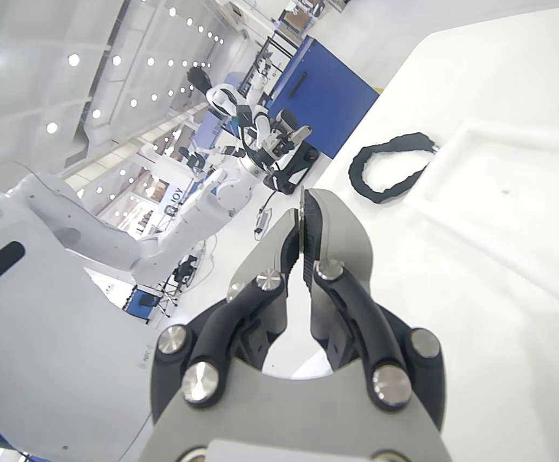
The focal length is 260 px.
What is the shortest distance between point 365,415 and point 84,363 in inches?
17.02

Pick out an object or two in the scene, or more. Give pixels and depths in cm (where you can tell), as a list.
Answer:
- tray [506,238]: 28.4 cm
- chain [389,172]
- key [300,203]

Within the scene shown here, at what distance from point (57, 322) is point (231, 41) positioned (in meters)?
7.07

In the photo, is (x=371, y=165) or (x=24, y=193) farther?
(x=371, y=165)

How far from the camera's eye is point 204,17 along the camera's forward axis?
5.39 m

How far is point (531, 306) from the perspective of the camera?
246 mm

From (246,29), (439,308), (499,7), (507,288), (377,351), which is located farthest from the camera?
(246,29)

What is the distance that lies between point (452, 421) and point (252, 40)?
7.22 meters

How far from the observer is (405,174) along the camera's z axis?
49.0 cm

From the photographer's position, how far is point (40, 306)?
1.093 feet

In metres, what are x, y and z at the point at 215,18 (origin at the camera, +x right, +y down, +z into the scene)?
(-1.471, -4.884, 5.450)

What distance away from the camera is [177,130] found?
18.876ft

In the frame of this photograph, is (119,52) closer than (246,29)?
Yes

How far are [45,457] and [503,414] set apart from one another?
1.663 ft

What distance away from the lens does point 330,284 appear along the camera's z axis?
0.08m

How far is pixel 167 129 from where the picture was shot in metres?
5.70

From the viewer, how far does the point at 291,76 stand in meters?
1.22

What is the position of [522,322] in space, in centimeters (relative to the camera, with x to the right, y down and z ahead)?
(24.1, 9.2, 24.7)
